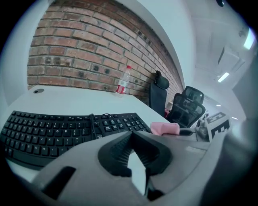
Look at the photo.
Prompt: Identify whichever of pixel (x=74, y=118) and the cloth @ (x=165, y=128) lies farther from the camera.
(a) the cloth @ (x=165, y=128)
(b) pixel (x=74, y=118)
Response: (a) the cloth @ (x=165, y=128)

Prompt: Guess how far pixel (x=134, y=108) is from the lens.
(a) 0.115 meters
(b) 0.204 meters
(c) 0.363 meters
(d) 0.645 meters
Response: (c) 0.363 meters

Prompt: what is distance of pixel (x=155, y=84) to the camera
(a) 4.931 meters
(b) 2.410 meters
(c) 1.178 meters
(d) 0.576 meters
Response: (d) 0.576 meters

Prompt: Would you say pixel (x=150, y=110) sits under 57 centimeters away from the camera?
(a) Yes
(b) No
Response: (a) Yes

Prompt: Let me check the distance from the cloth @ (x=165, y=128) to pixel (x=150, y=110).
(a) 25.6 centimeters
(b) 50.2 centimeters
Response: (a) 25.6 centimeters

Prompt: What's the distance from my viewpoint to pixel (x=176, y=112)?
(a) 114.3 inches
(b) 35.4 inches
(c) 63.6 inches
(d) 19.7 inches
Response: (b) 35.4 inches

